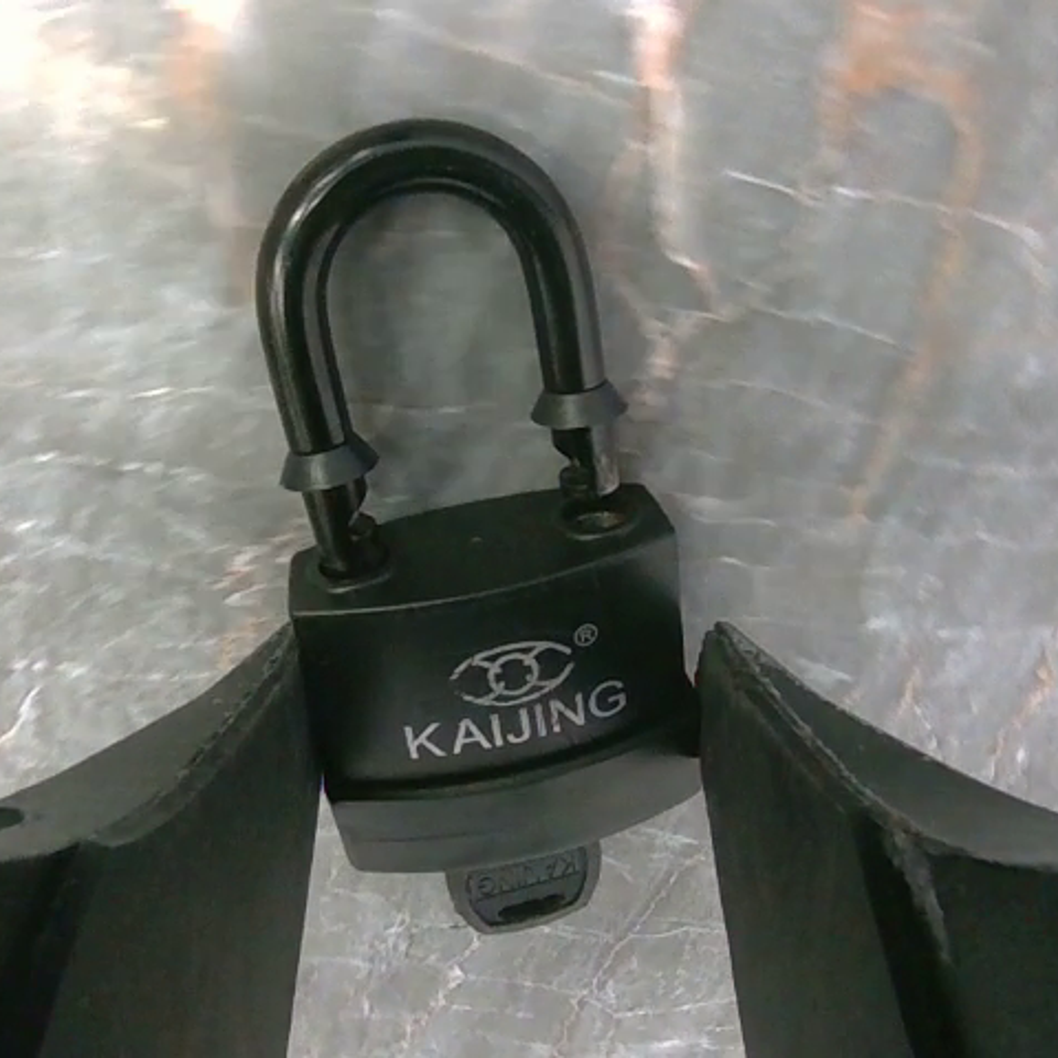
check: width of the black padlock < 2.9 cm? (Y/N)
N

